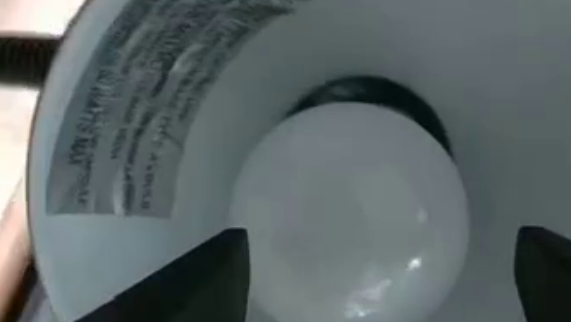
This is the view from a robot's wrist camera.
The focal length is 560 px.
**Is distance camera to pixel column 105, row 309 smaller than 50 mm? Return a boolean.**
false

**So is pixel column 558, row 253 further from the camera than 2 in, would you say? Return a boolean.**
true

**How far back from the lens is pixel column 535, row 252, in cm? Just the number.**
9.3

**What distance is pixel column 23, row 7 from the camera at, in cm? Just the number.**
45.2

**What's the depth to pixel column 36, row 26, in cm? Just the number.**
47.0

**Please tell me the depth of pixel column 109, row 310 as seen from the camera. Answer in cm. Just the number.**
7.4

